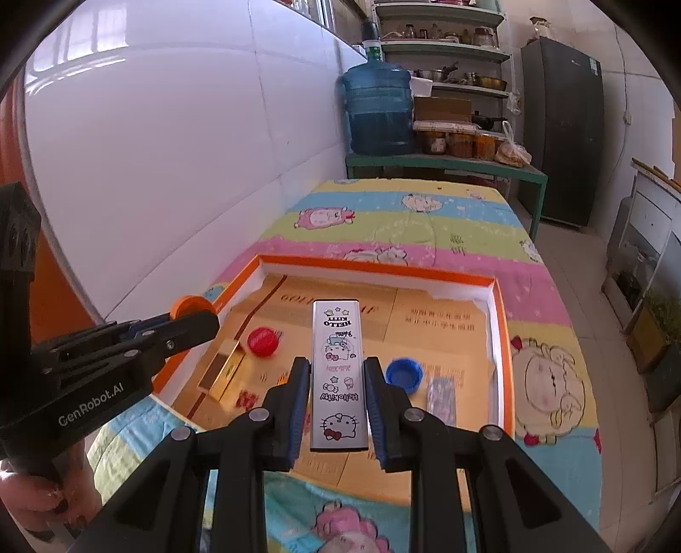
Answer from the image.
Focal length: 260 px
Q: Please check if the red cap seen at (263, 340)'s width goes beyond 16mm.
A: Yes
